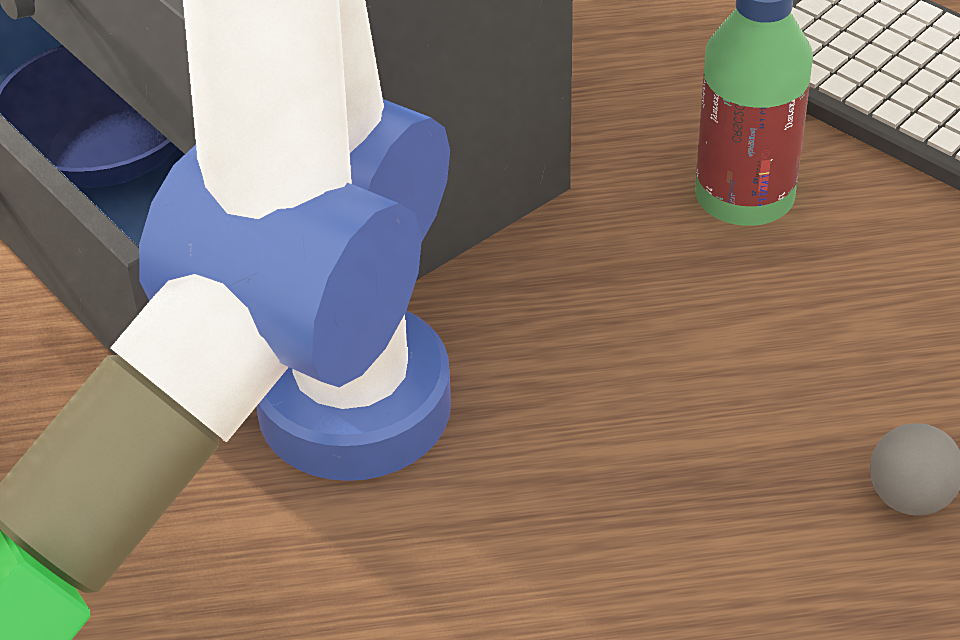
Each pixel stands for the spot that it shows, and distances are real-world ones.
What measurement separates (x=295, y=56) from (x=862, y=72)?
1.770 feet

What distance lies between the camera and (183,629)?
36.30 inches

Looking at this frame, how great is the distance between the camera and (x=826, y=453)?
0.987 meters

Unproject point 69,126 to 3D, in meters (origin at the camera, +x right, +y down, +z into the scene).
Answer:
(-0.244, -0.115, 1.156)

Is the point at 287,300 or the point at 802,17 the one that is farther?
the point at 802,17

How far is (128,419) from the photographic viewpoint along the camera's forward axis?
734 mm

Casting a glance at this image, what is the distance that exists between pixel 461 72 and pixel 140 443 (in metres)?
0.344

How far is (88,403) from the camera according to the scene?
0.740 meters

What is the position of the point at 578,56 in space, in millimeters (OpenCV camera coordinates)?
(62, -165, 1215)

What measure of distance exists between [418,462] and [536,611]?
110mm

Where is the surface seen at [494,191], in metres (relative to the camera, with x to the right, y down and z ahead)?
(0.008, -0.072, 1.082)

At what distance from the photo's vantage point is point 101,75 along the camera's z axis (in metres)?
1.017

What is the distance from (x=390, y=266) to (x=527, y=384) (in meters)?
0.273

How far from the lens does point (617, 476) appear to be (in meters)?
0.980

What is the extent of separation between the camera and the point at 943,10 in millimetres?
1216

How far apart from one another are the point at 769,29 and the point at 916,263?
162 mm

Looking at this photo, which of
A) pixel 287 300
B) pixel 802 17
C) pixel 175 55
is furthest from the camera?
pixel 802 17

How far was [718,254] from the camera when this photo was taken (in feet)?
3.574

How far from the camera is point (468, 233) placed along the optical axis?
1.088 metres

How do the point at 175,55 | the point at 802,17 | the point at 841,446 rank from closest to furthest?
the point at 175,55 → the point at 841,446 → the point at 802,17

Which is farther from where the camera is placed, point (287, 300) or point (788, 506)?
point (788, 506)

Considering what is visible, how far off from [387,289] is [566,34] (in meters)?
0.321

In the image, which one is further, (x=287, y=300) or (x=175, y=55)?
(x=175, y=55)
